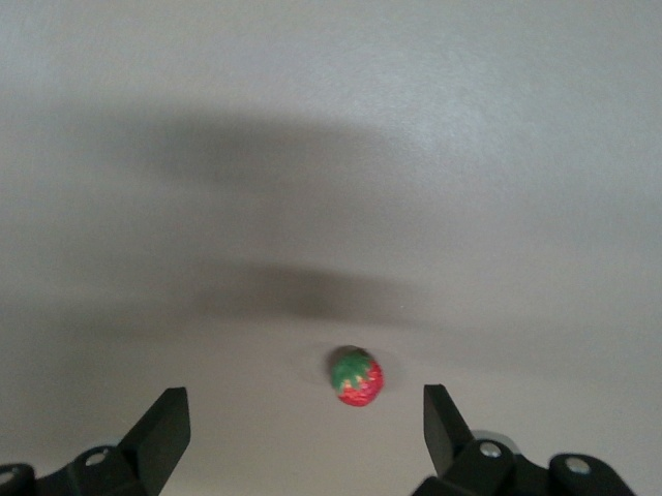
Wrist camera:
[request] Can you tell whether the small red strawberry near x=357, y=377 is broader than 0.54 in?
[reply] yes
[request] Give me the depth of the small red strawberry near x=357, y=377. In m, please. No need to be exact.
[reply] Maybe 0.23 m.
